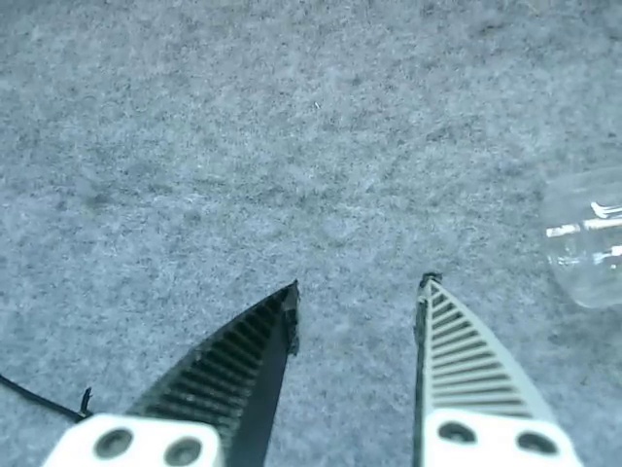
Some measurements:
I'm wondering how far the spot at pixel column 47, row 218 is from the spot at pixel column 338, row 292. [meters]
0.131m

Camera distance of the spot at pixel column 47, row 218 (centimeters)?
19.2cm

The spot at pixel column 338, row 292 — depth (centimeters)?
16.7cm

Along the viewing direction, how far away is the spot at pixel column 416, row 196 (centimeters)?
17.2cm

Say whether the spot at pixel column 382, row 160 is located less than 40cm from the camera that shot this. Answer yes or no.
yes

